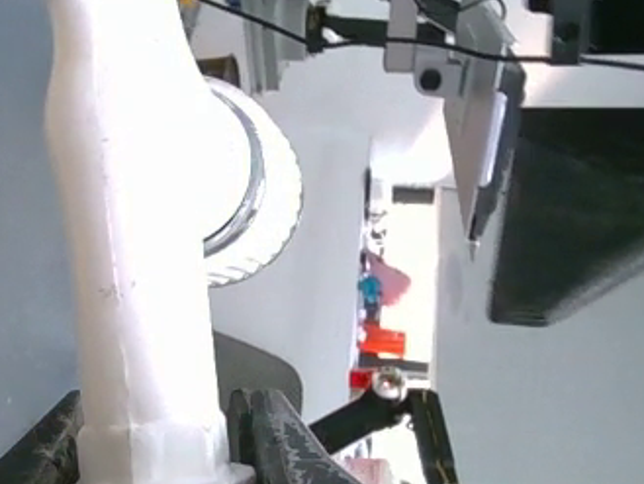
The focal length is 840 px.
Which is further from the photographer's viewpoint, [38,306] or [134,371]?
[38,306]

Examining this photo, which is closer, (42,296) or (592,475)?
(42,296)

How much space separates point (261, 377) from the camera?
261.9 centimetres

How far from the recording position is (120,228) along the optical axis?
105 millimetres

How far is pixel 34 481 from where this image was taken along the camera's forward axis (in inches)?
3.63

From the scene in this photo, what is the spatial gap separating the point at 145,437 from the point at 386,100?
3.332m

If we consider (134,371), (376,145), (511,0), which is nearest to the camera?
(134,371)

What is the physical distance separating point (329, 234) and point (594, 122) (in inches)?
114.31

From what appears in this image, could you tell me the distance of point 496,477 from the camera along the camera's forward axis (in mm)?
2862

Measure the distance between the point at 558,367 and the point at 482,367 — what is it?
261 mm

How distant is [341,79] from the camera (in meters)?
3.395

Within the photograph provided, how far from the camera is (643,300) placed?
3.184 meters

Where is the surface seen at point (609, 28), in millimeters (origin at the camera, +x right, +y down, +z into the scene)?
(73, -54, 226)

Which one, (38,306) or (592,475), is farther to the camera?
(592,475)

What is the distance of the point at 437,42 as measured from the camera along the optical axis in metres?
0.849

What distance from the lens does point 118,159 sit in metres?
0.106

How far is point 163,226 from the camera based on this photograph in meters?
0.108

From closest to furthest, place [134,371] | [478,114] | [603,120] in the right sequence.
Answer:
[134,371] → [603,120] → [478,114]

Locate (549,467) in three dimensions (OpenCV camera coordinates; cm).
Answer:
(74.1, 74.9, 287.2)

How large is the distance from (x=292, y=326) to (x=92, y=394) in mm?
2821

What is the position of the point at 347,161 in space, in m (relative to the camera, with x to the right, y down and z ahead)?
(0.085, -0.306, 3.283)

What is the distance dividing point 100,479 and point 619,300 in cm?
328.3

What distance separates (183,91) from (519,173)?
0.110m
